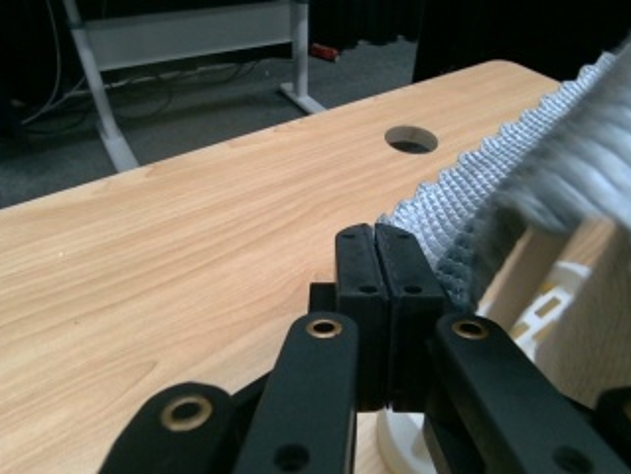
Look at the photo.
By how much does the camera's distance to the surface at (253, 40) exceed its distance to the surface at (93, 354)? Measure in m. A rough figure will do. About 1.3 m further away.
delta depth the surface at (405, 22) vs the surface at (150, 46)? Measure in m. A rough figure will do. By about 0.9 m.
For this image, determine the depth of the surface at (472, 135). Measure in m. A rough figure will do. It's 0.4 m away.
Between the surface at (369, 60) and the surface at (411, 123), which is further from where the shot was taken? The surface at (369, 60) is more distant.
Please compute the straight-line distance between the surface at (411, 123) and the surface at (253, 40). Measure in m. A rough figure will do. Around 1.3 m.
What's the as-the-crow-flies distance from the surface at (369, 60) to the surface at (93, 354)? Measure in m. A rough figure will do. Looks like 2.2 m.
